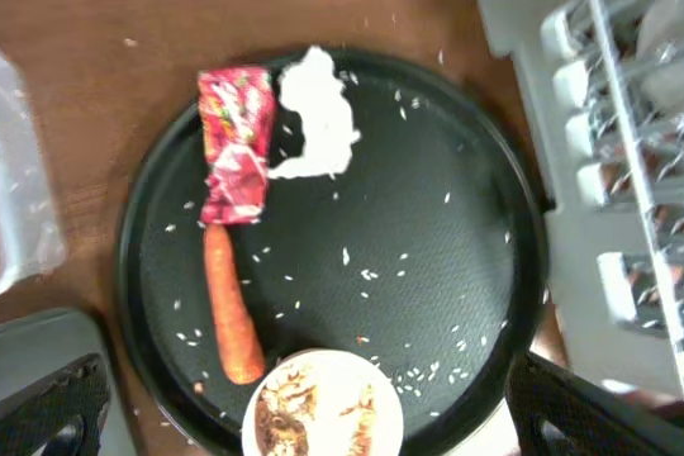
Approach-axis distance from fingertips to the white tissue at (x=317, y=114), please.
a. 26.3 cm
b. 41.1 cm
a.
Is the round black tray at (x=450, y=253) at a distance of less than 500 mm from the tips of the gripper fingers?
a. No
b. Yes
b.
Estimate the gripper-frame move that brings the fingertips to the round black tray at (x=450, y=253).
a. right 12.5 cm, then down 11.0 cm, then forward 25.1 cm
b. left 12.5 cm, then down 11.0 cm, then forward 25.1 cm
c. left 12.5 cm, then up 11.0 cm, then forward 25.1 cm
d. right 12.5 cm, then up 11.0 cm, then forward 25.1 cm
a.
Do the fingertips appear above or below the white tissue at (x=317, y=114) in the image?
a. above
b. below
b.
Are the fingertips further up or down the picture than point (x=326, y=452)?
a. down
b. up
b.
